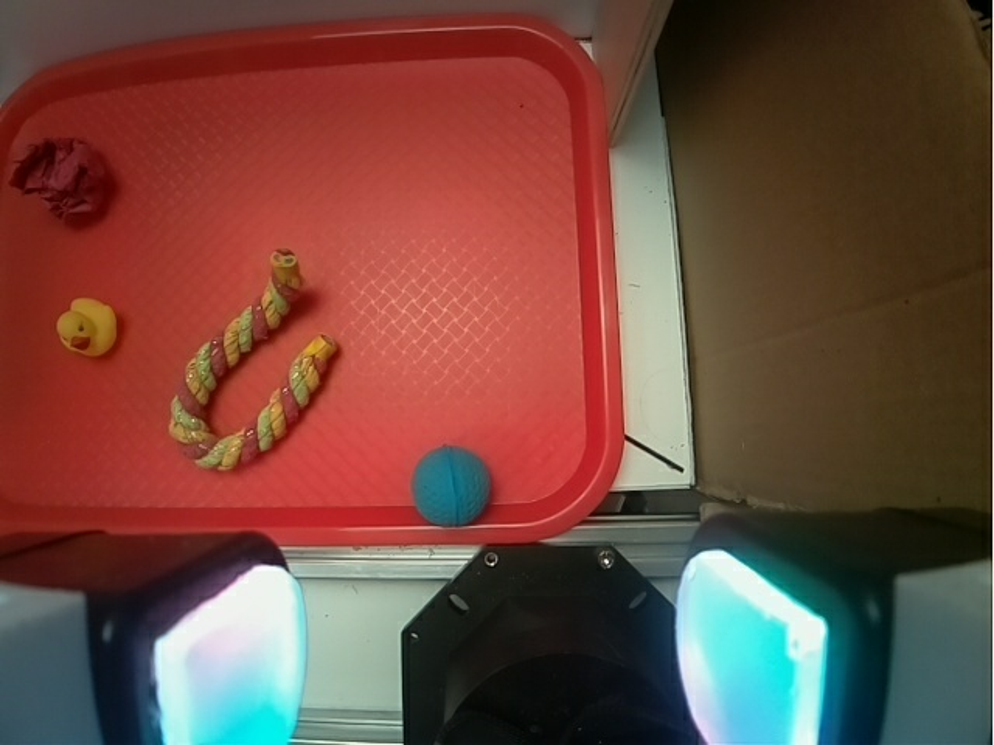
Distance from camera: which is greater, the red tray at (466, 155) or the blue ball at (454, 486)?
The red tray
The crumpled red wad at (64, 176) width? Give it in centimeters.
5.4 centimetres
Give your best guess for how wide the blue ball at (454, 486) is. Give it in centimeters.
3.9 centimetres
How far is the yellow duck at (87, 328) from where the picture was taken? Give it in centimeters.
28.3 centimetres
